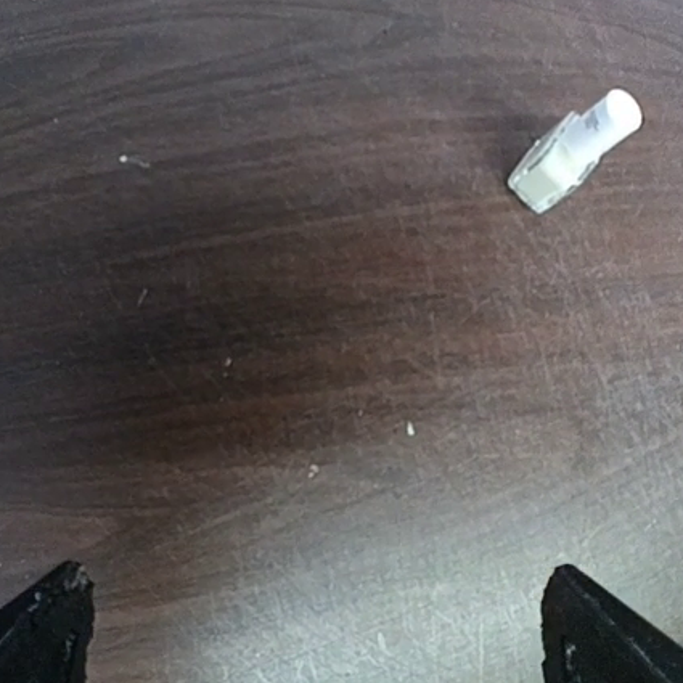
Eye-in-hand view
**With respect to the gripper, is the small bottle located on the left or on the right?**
right

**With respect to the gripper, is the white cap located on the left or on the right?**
right

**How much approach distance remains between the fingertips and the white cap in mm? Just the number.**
110

